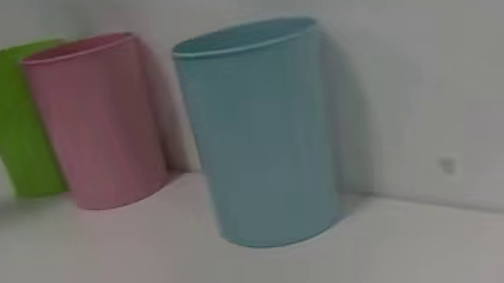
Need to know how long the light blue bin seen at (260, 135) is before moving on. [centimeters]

approx. 25.4 cm

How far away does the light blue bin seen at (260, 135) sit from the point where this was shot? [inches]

approx. 21.0 in

